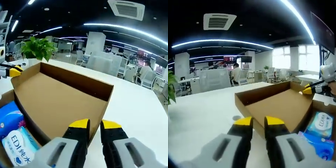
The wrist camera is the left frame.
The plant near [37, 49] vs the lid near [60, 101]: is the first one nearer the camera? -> no
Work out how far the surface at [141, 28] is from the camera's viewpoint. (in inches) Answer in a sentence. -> The z-distance from the camera to the surface at [141, 28] is 73.9 in.
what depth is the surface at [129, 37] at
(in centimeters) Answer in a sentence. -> The surface at [129, 37] is at a depth of 358.8 cm.
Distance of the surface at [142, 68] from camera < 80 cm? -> no
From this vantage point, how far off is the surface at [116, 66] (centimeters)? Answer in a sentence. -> The range from the camera to the surface at [116, 66] is 92.2 cm.
